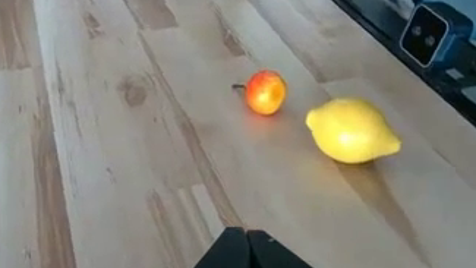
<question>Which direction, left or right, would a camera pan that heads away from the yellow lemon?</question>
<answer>Left.</answer>
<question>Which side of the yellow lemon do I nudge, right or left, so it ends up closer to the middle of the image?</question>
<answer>Right.</answer>
